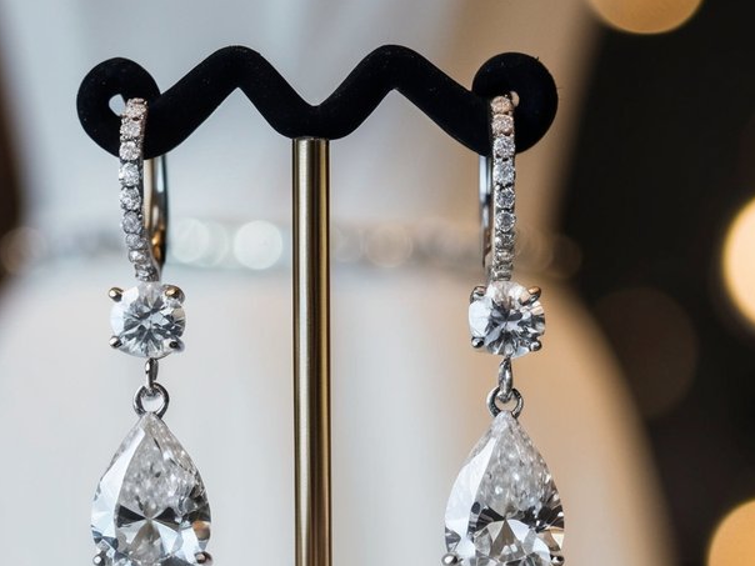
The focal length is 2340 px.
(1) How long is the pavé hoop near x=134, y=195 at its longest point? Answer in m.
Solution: 0.014
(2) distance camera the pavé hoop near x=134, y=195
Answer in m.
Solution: 0.177
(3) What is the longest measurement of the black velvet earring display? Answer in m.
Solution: 0.037
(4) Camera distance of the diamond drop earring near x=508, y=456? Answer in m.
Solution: 0.184
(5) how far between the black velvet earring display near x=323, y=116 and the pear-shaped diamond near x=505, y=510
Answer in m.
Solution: 0.034
